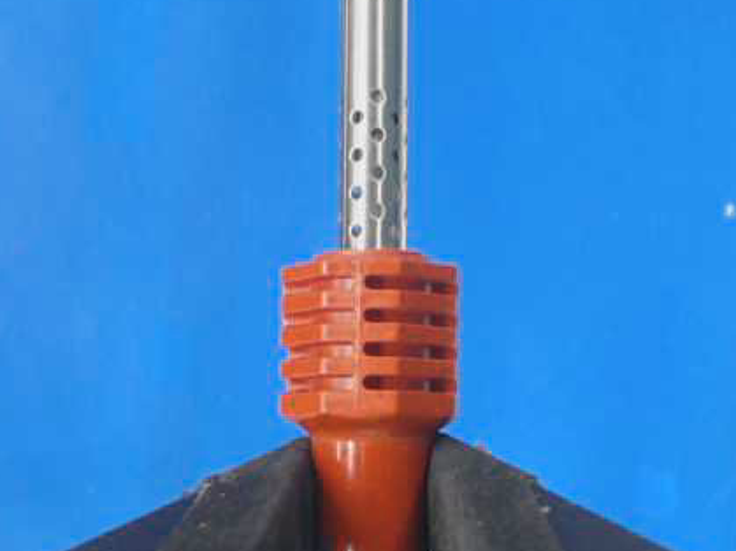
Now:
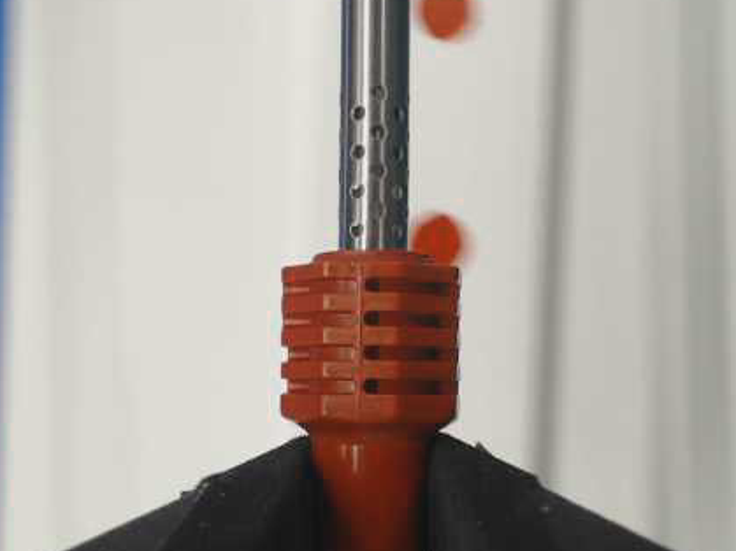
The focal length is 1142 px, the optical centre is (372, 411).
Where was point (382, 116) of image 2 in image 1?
moved
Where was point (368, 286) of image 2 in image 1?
moved
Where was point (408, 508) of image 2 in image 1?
moved
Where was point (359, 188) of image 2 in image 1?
moved
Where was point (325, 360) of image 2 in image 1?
moved
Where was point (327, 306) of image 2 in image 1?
moved
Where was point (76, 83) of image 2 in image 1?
out of view
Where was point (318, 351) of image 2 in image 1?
moved
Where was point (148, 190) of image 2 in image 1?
out of view
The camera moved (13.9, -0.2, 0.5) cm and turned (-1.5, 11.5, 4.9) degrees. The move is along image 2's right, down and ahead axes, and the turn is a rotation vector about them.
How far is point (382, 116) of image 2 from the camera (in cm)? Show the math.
Same point in image 1: it moved, so can't triangulate
Estimated depth ≈ 15.1 cm
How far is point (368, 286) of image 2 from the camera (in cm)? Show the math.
Same point in image 1: it moved, so can't triangulate
Estimated depth ≈ 14.6 cm
